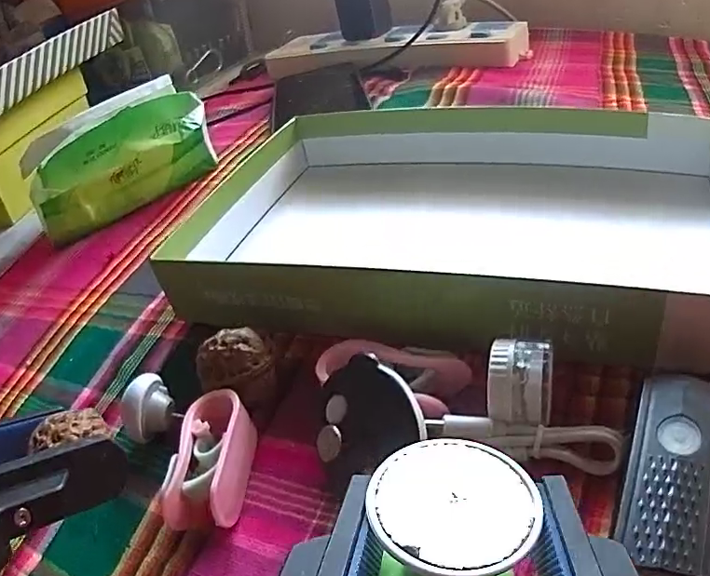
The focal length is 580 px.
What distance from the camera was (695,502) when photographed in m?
0.114

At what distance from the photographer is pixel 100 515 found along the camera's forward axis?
0.183 meters

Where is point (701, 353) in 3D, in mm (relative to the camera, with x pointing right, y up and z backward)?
(111, -19, -160)

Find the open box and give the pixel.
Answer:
[409, 306]

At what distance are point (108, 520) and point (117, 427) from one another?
0.045 m

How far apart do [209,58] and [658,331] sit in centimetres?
61.6

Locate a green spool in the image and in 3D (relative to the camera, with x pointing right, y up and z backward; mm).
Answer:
(451, 543), at (16, -45, -92)

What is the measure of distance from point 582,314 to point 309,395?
99 mm

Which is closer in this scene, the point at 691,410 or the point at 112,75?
the point at 691,410

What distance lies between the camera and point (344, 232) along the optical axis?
0.283 m

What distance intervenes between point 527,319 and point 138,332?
0.181 metres

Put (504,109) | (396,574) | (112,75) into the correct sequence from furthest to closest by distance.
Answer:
(112,75) > (504,109) > (396,574)

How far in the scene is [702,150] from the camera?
9.73 inches

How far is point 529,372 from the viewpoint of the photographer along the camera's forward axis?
15.7cm

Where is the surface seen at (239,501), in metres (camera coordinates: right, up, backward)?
(-0.038, -0.066, -0.170)

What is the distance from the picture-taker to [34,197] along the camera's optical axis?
356 millimetres

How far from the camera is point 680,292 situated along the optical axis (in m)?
0.151

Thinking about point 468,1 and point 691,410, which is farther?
point 468,1

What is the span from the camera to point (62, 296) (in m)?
0.313
